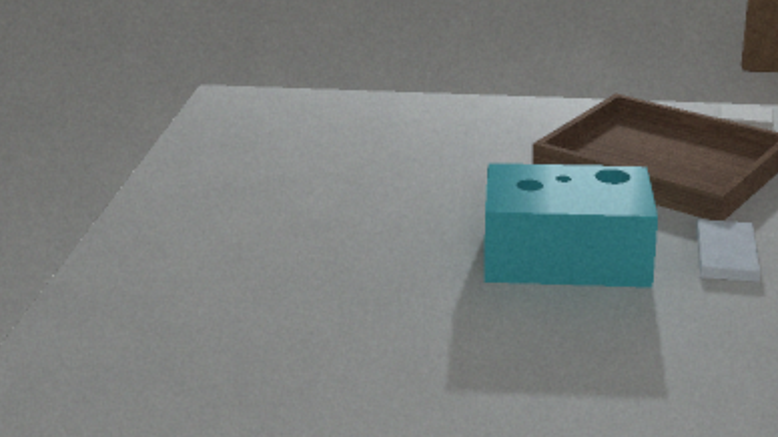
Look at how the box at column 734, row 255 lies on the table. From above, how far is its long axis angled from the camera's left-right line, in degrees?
79
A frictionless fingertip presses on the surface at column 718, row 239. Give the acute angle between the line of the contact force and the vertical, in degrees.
0
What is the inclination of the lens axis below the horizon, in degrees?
27
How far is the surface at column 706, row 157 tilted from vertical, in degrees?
90
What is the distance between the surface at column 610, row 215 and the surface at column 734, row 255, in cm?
11
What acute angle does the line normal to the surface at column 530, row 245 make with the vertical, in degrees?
90
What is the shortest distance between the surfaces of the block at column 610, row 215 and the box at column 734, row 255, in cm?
3
